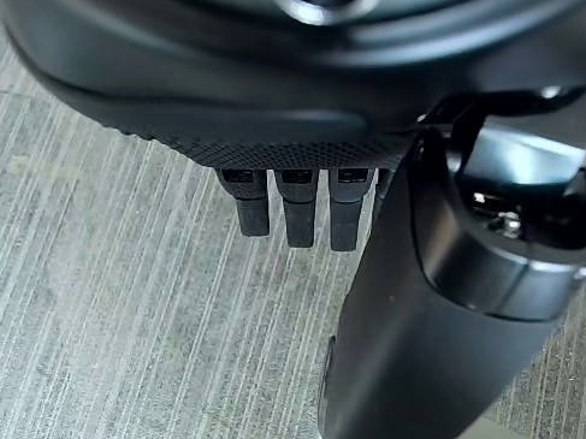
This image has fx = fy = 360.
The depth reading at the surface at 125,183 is sixty-six centimetres.
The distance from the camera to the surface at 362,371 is seven centimetres.
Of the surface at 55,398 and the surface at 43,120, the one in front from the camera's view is the surface at 55,398.
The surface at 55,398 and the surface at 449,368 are seventy-one centimetres apart.
